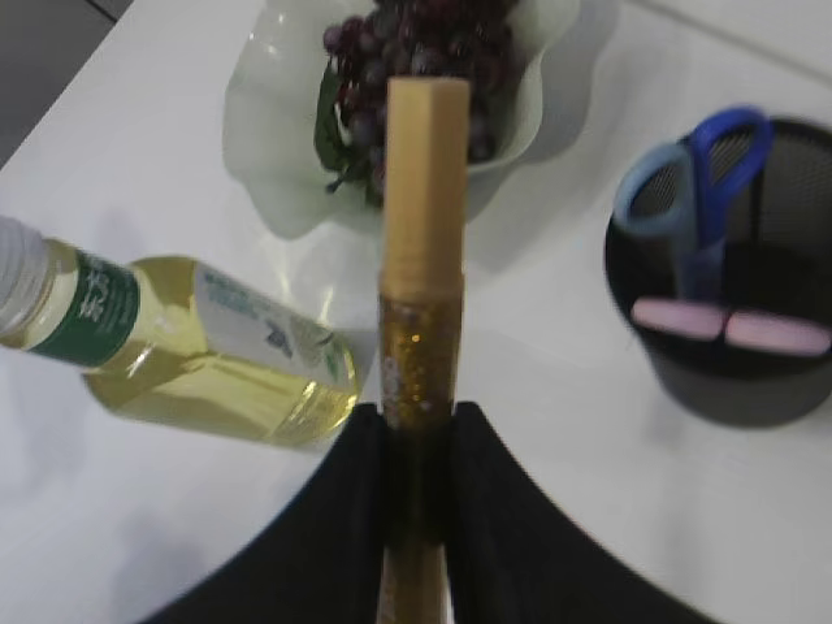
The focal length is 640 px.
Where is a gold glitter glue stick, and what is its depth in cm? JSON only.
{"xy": [423, 282], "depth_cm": 9.3}
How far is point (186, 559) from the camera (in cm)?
37.2
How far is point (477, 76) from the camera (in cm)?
31.0
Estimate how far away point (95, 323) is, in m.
0.23
